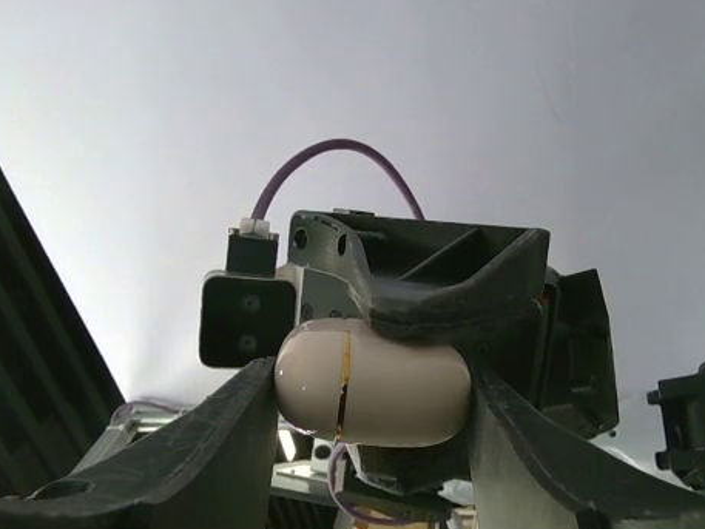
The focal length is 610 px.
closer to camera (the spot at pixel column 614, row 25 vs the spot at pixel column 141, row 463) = the spot at pixel column 141, row 463
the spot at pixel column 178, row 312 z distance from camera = 0.855m
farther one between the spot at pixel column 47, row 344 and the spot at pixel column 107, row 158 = the spot at pixel column 47, row 344
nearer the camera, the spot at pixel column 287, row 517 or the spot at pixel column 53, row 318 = the spot at pixel column 53, row 318
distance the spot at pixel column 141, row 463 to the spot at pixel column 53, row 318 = 2.752m
